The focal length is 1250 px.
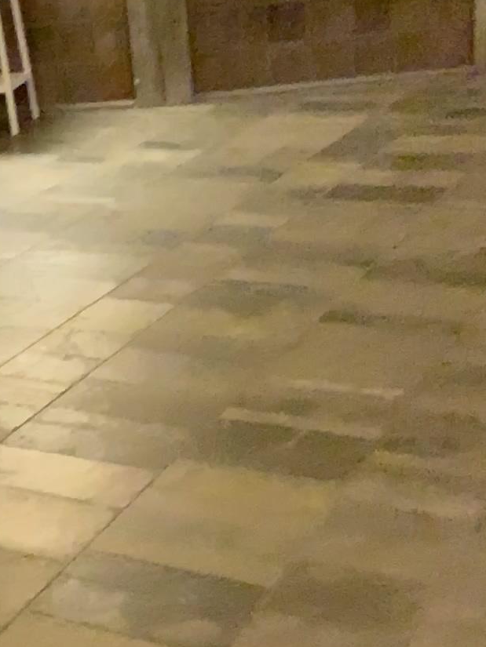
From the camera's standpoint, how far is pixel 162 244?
4.84m

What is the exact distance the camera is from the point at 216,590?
262cm

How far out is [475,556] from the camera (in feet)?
8.78

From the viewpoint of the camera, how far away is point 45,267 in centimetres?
466

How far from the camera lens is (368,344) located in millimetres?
3793

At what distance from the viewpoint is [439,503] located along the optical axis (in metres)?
2.89

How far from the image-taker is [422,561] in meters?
2.67

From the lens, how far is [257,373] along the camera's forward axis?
365 cm

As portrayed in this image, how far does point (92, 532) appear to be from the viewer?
288cm
